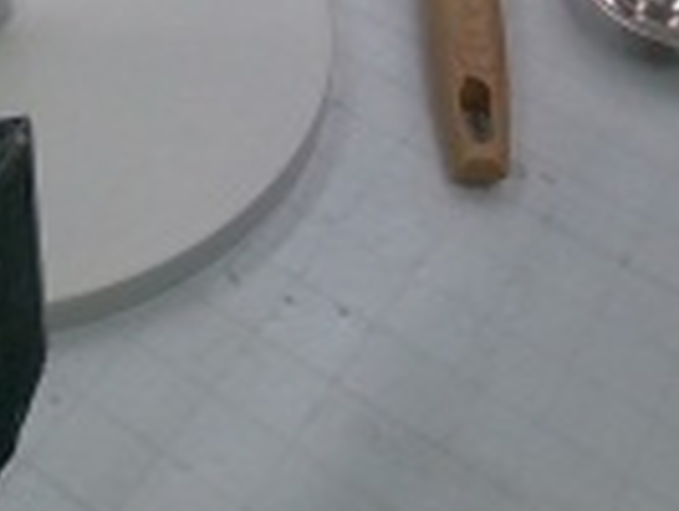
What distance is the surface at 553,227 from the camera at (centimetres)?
31.4 centimetres.
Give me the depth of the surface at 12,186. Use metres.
0.093 metres.
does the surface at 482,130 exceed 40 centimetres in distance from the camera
Nope.
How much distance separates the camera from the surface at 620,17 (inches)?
13.8 inches.
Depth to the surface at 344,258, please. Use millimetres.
298 millimetres.
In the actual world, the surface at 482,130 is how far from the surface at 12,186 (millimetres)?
238 millimetres.
